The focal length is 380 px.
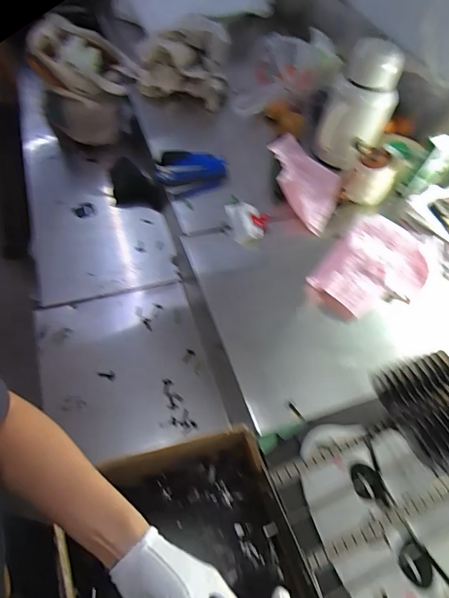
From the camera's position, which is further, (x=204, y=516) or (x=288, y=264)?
(x=288, y=264)

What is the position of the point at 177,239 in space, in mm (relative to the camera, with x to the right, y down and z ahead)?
(-117, -147, 939)

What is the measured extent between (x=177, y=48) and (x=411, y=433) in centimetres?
104.5

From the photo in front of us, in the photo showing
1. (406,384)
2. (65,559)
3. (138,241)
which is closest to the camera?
(65,559)

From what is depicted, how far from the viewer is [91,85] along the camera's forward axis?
0.954 m

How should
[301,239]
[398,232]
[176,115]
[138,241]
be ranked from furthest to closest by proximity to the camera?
[176,115]
[138,241]
[301,239]
[398,232]

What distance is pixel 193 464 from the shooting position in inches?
21.55

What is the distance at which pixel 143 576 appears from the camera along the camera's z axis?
13.31 inches

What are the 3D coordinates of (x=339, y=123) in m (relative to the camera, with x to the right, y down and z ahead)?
(0.247, -0.376, 0.813)

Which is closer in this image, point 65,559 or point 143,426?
point 65,559

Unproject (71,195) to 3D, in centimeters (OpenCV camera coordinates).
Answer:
(-39.5, -26.8, 98.2)

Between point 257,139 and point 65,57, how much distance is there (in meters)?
0.507

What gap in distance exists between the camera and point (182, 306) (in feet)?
2.599

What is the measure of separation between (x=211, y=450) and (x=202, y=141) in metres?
0.855

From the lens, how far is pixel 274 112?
0.923 m

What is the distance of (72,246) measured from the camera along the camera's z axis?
32.90 inches

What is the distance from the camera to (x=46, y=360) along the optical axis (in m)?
0.686

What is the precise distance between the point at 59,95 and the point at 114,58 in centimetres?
18.8

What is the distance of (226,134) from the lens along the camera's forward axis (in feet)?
3.419

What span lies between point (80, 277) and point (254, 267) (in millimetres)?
378

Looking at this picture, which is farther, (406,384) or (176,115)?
(176,115)

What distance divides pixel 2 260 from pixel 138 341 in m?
1.166

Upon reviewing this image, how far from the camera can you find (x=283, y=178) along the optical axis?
0.774m
